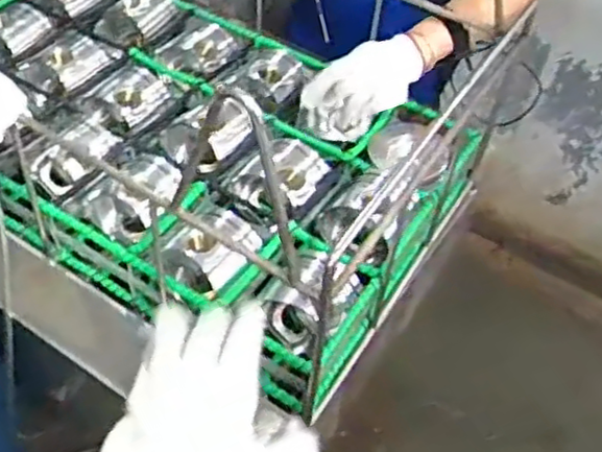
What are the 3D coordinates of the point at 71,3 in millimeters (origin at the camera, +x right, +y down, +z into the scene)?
(-388, -376, 1159)

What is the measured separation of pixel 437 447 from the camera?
1.479 m

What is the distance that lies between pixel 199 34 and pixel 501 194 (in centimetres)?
102.7

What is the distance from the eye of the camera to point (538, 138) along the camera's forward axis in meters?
1.557

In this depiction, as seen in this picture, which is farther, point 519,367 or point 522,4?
point 519,367

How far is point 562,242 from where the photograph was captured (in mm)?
1807

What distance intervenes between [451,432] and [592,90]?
0.796 metres

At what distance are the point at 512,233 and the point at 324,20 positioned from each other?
1022 millimetres

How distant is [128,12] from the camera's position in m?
1.142

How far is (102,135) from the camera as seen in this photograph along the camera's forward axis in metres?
0.938

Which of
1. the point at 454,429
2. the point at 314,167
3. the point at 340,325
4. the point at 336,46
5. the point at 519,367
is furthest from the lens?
the point at 519,367

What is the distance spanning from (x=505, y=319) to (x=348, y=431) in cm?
44.3

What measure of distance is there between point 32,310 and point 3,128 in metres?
0.232

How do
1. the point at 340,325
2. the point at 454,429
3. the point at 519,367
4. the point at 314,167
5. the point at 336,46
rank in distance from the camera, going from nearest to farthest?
1. the point at 340,325
2. the point at 314,167
3. the point at 336,46
4. the point at 454,429
5. the point at 519,367

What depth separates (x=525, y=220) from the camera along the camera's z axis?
1836 mm

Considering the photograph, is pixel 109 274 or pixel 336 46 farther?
pixel 336 46

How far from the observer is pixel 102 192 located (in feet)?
2.952

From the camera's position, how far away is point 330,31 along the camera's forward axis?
1.100 meters

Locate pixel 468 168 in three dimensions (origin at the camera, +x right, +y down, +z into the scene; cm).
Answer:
(25.9, -8.9, 107.7)

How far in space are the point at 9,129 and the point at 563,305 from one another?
48.15 inches

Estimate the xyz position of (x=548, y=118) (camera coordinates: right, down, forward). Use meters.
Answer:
(0.572, -0.249, 1.615)

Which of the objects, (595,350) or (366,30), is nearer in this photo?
(366,30)

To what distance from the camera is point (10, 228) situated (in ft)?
2.996
